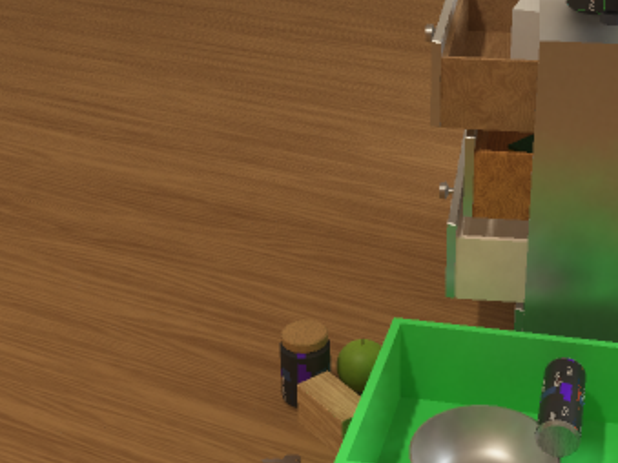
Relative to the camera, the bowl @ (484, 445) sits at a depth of 1.30 metres.
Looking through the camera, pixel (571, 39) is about 1.20 metres away.
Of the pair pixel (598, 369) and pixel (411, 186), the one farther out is pixel (411, 186).
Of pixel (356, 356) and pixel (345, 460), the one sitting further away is pixel (356, 356).
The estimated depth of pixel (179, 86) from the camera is 2.59 metres.
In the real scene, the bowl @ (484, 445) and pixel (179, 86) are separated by 1.52 metres, point to point.
